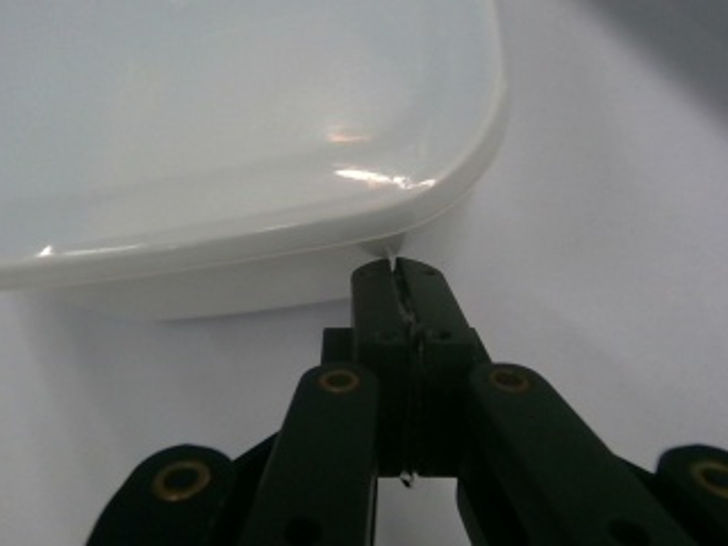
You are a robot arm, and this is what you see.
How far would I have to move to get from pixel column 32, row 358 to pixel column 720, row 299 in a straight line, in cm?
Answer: 20.2 cm
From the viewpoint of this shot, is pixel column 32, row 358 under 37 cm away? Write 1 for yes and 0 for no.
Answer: 1
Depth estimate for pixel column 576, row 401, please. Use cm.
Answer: 13.0 cm
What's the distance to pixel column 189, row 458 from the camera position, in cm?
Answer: 6.0 cm
